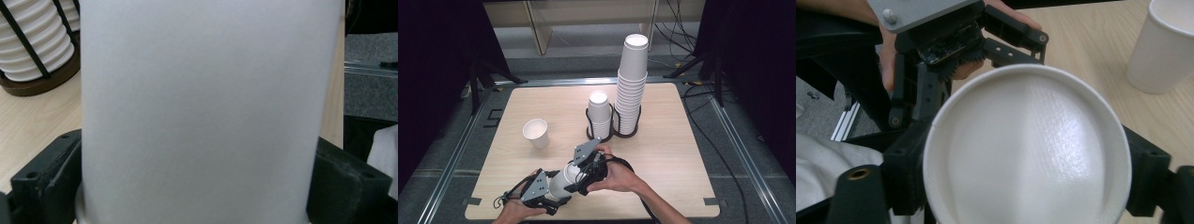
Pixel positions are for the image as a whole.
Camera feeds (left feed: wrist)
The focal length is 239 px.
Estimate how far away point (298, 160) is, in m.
0.061
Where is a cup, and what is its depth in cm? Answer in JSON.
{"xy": [207, 111], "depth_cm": 5.3}
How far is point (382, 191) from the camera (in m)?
0.062
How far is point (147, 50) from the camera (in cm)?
5.1
